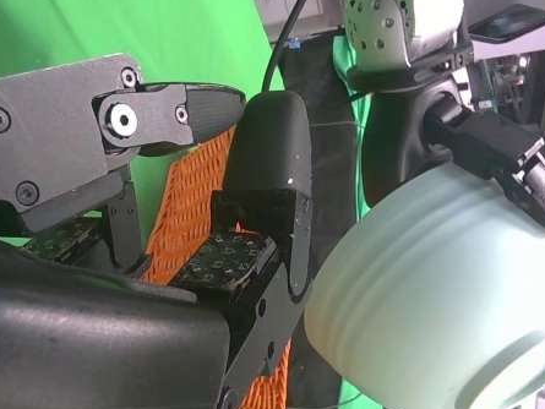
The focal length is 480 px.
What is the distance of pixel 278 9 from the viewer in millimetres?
2204

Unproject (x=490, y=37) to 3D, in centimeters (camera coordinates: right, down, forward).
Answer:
(15.2, -11.8, 34.6)

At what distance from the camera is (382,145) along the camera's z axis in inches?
12.14

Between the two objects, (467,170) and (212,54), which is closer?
(467,170)

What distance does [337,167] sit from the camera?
1.131 metres

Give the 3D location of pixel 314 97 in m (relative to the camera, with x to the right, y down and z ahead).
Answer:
(0.106, -0.279, 1.258)

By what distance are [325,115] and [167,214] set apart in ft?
2.845

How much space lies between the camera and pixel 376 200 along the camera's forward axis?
1.063ft

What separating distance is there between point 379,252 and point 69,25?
260mm

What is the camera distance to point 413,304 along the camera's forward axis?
27.3 centimetres

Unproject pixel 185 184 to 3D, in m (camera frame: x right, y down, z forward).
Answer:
(-0.078, -0.018, 0.420)

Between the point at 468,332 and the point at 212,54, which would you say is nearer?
the point at 468,332

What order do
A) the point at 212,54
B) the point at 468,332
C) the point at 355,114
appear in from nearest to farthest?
the point at 468,332
the point at 212,54
the point at 355,114

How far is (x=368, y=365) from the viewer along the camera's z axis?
29.7 cm

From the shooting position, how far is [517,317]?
0.892 ft

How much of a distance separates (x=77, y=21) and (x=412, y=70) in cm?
23.4

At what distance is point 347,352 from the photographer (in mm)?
303

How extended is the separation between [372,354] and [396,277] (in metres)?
0.052

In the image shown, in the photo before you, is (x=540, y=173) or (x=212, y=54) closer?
(x=540, y=173)

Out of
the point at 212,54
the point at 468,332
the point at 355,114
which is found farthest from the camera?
the point at 355,114

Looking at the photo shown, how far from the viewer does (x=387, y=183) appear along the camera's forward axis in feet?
1.023

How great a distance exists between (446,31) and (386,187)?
9.9 centimetres

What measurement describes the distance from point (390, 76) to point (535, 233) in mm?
121
